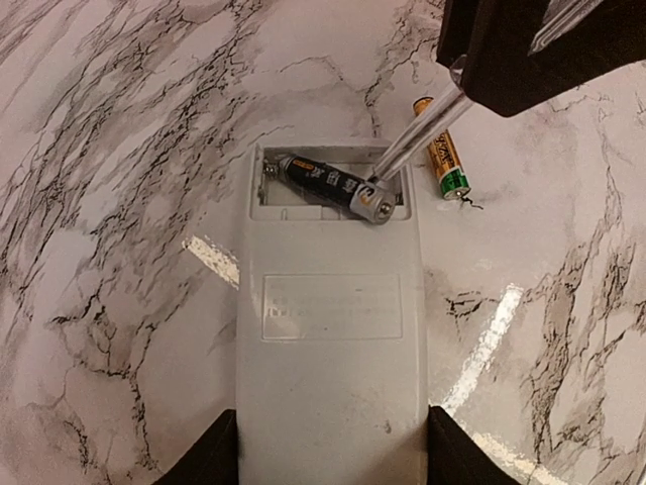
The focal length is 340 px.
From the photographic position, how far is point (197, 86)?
0.136m

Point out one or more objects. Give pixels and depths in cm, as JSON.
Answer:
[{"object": "remote control", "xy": [331, 303], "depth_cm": 9.1}]

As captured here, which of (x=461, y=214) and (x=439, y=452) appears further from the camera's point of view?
(x=461, y=214)

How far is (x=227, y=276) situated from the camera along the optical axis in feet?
0.365

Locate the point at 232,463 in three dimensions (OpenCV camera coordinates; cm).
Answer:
(-2.6, 5.8, 7.8)

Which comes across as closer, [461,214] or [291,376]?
[291,376]

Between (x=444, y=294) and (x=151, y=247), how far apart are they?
105 mm

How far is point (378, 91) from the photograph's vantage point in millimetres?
135

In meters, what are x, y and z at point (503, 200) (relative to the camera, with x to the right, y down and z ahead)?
(0.068, -0.019, 0.121)

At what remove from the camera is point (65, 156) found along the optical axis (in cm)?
12.6

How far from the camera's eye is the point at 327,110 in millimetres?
131

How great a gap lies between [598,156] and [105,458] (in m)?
0.252

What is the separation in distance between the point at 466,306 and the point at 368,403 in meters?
0.050

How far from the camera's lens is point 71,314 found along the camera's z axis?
4.16 inches

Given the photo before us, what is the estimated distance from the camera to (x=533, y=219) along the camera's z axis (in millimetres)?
119

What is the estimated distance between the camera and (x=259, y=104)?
5.20 inches

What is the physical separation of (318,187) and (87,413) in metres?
0.118

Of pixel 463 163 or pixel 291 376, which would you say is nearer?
pixel 291 376
